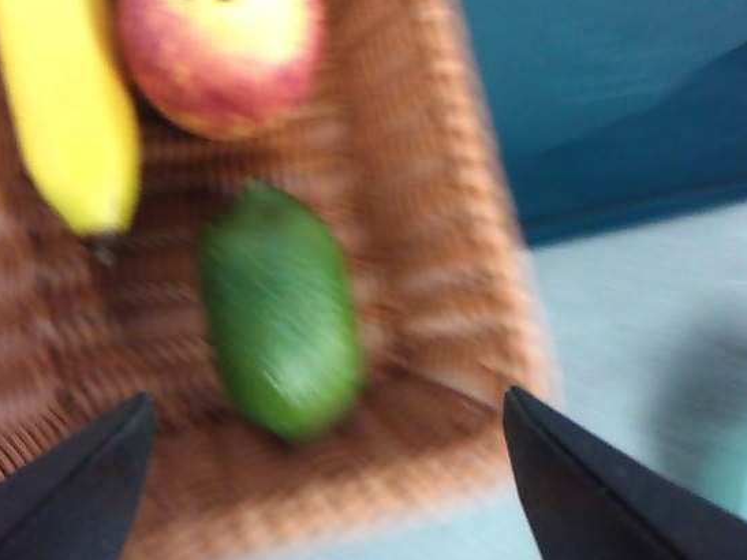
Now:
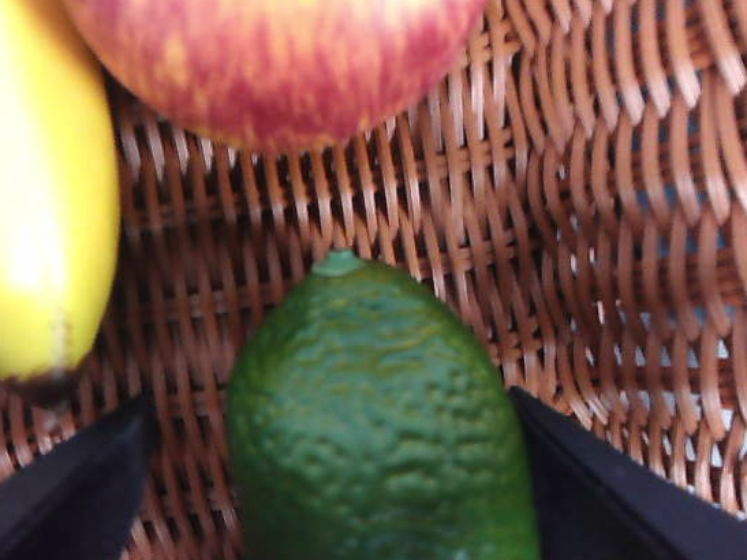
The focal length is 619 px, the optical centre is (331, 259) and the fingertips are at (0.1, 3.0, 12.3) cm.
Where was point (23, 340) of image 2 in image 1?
[96, 212]
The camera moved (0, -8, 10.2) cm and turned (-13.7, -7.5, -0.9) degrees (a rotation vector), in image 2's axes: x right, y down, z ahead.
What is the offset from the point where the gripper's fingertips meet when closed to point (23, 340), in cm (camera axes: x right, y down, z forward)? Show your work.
Match in image 1: (96, 212)
Lens distortion: small
With the camera's turn undone = (96, 212) rotated by (13.7, 7.5, 0.9) degrees = (178, 59)
Shift in y = 59 − 340 = -281 px
Pixels from centre = 59 − 259 = -200 px
Depth = (focal length × move down − pixels from centre × move ahead) / shift = (619 × (-8) − (-200) × 10.2) / (-281) = (-4952 − (-2040)) / (-281) = -2912 / (-281) = 10.4 cm
Right of the camera = (x − centre x) × depth / focal length = (23 − 331) × 10.4 / 619 = -5.2 cm
Down from the camera = (y − centre y) × depth / focal length = (340 − 259) × 10.4 / 619 = 1.4 cm
Offset = (right, down, depth) − fingertips = (-5.2, 1.4, 10.4) − (0.1, 3.0, 12.3) = (-5.3, -1.6, -1.9) cm
Would closing now pinch that exact spot? no
